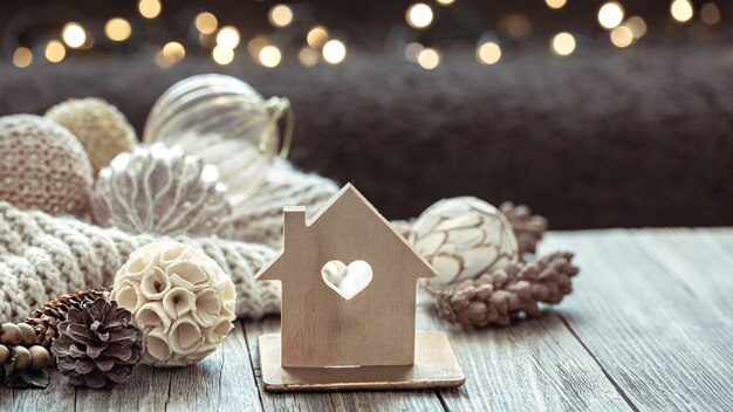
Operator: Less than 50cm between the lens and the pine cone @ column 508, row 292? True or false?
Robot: False
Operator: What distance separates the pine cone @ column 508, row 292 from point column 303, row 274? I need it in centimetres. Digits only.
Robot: 16.8
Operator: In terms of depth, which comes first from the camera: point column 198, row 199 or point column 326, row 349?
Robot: point column 326, row 349
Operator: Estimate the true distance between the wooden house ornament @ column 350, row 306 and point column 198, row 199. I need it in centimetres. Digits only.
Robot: 19.0
